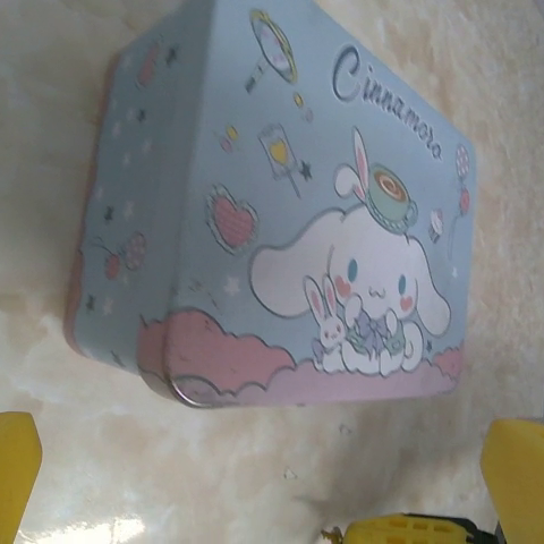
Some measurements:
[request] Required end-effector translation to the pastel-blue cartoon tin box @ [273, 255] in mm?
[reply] The move is 3 mm to the right, 20 mm up and 52 mm forward.
